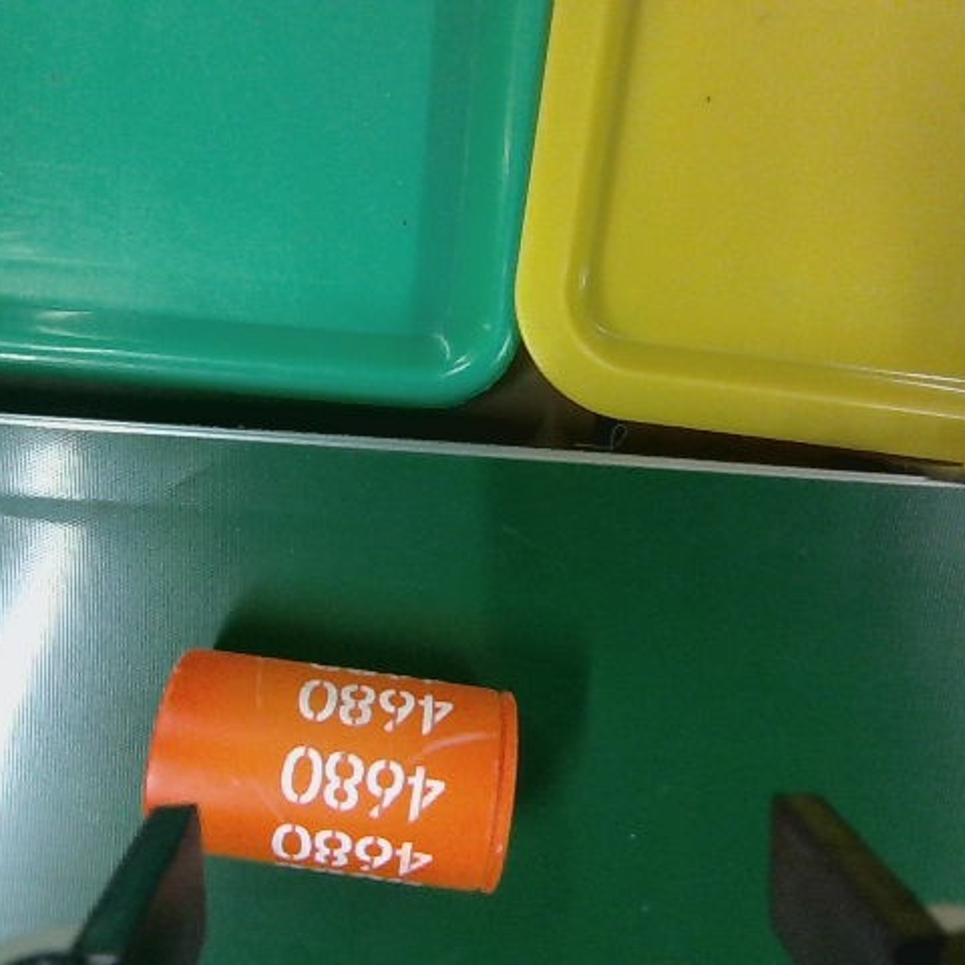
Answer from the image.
Input: how wide the orange cylinder is? No need to be exact. Say it as you would aloud.
Output: four centimetres
Input: Given the yellow tray and the orange cylinder, return the one farther from the camera.
Output: the yellow tray
Input: Guess the length of the orange cylinder. No need to be exact. Say it as you would aloud.
Output: eight centimetres
